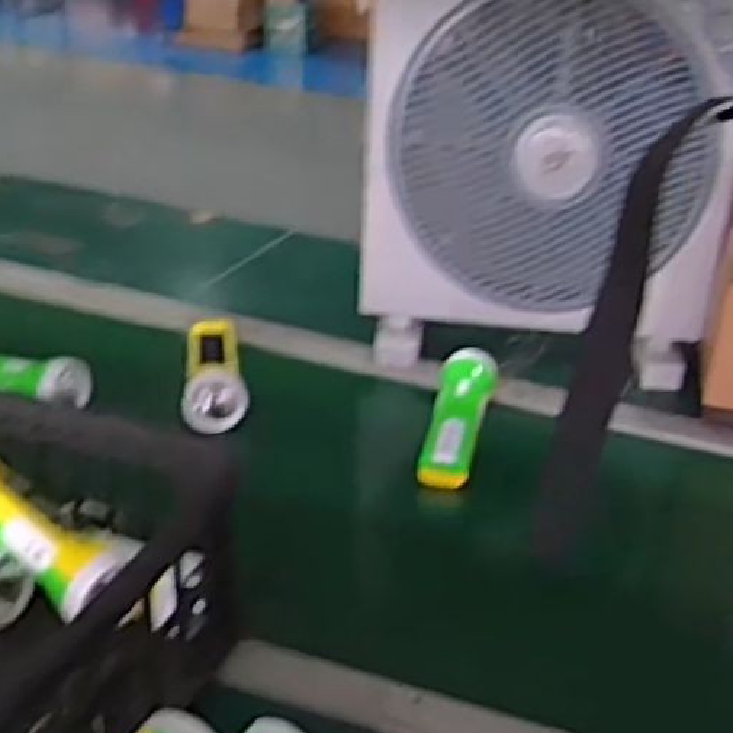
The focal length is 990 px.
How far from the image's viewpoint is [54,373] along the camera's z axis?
37.70 inches

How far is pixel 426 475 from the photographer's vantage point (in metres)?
0.874

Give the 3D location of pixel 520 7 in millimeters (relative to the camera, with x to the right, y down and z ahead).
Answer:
(147, -339, 950)

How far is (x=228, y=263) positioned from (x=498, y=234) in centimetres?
53.0

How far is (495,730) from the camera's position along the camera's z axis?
610 millimetres

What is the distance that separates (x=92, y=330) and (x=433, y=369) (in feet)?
1.261

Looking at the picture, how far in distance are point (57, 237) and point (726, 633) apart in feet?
3.255

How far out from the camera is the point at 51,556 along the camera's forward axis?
0.654m

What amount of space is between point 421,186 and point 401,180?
0.85 inches

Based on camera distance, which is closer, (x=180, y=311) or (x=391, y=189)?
(x=391, y=189)

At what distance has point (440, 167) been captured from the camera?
3.342 ft

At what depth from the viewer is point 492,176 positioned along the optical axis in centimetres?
101.1

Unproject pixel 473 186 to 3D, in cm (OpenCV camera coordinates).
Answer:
(11.1, -18.3, 102.1)

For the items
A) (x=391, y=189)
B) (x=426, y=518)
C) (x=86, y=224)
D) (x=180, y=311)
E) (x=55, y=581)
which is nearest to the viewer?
(x=55, y=581)

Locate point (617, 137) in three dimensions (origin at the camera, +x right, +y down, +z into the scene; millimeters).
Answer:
(249, -227, 973)

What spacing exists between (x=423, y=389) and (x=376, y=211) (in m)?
0.192

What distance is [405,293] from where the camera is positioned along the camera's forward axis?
1077 millimetres

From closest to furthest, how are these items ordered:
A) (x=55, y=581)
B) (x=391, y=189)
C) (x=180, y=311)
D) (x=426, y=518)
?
(x=55, y=581) < (x=426, y=518) < (x=391, y=189) < (x=180, y=311)

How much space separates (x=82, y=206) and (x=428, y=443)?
821 millimetres

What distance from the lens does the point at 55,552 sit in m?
0.652

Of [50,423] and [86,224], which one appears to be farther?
[86,224]

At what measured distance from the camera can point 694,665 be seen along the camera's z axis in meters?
1.060

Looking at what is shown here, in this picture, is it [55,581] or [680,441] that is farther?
[680,441]
